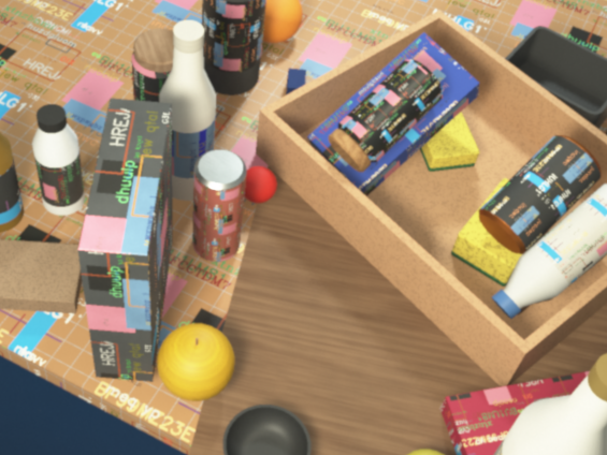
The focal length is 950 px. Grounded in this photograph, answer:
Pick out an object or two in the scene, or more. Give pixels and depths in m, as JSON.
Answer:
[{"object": "bottle", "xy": [569, 249], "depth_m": 0.966}]

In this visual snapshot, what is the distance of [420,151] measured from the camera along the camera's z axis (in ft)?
3.84

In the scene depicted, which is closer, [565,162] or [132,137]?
[132,137]

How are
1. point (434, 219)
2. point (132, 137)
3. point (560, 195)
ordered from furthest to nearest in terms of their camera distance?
point (434, 219) → point (560, 195) → point (132, 137)

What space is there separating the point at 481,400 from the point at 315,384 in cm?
16.5

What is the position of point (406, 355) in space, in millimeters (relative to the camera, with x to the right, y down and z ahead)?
(107, 134, 999)

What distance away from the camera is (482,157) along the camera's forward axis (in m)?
1.18

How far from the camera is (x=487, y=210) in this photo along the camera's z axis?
1002mm

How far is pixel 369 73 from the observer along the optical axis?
3.888 feet

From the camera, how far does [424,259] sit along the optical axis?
98.3cm

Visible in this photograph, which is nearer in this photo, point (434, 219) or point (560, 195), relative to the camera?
point (560, 195)

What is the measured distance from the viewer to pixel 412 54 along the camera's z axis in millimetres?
1110

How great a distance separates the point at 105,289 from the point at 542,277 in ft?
1.43

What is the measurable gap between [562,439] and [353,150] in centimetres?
42.2

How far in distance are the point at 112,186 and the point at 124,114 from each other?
0.280ft

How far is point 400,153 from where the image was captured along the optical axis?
108.2 centimetres

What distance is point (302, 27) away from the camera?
1291mm

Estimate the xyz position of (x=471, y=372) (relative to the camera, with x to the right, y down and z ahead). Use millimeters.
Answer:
(173, 151, 995)
